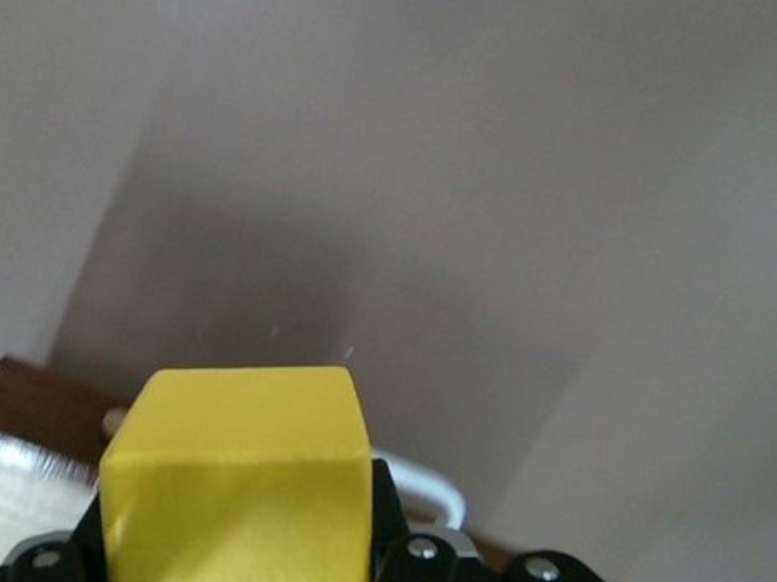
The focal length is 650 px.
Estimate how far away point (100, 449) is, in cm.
27.4
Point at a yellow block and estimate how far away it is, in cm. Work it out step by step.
Position in the image: (234, 471)
Endpoints: (102, 510), (370, 510)
Span in the image = 370 − 102 = 268 px
Actual span ≈ 4.8 cm
Depth = focal length × actual span / span in the image = 650 × 4.8 / 268 = 11.6 cm
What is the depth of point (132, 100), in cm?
39.4
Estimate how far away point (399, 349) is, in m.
0.451
